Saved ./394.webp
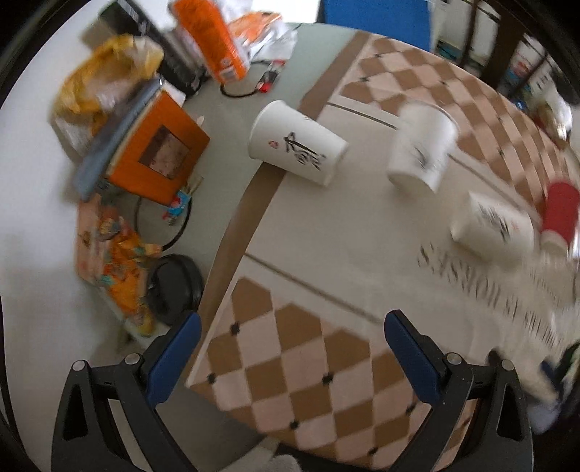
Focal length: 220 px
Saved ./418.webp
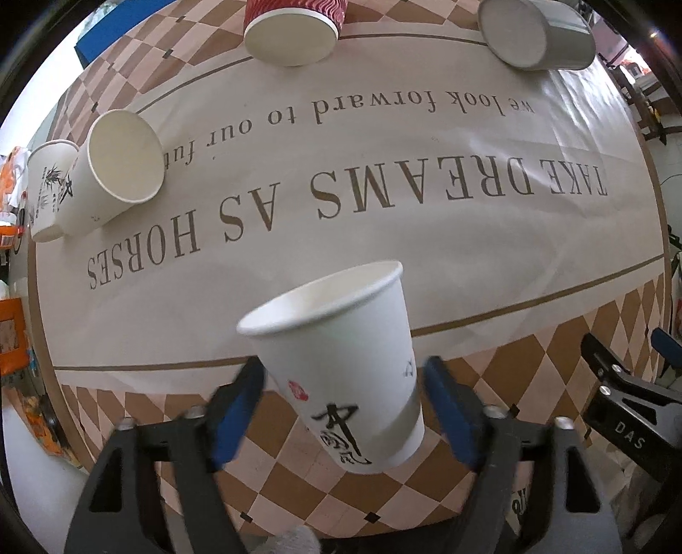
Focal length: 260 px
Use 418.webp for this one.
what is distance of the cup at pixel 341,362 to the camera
Somewhere near 3 inches.

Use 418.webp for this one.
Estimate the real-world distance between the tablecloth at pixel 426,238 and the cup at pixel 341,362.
Around 4 inches.

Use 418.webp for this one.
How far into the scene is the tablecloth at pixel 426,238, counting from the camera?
Roughly 6 inches.

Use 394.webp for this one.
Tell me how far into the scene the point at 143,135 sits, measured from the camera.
Estimated at 7 inches.

